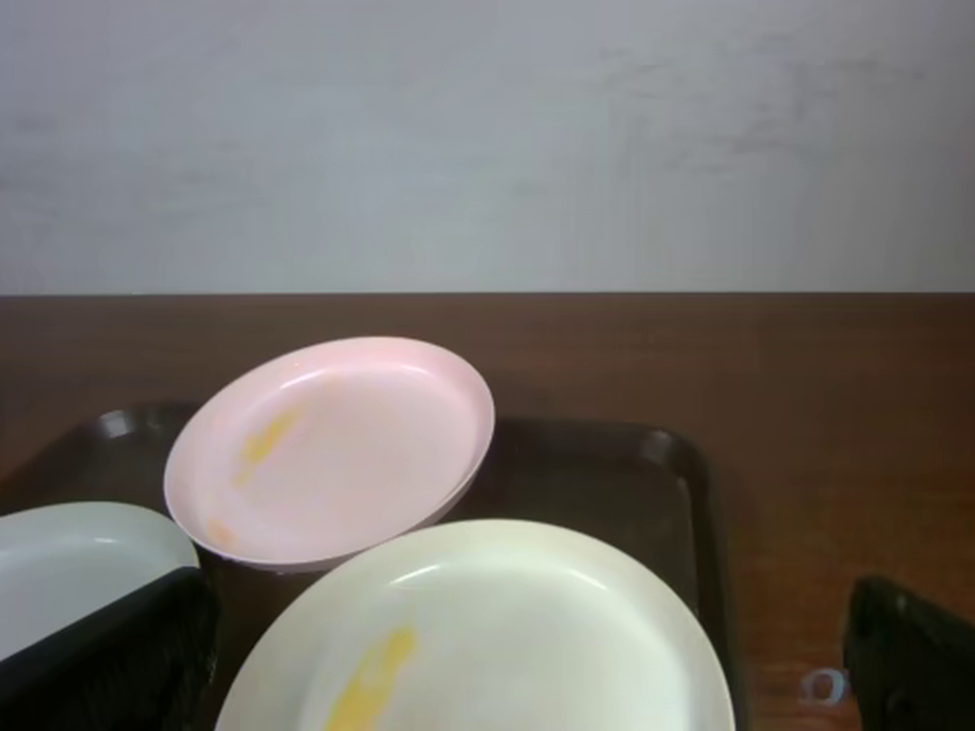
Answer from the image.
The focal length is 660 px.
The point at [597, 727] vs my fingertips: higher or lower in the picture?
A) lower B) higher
A
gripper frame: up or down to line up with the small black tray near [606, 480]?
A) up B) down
B
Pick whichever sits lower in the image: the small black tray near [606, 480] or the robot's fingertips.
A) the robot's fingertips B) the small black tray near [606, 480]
A
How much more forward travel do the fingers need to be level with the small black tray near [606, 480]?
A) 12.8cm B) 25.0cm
B
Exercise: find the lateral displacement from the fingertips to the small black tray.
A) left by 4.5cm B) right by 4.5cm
B
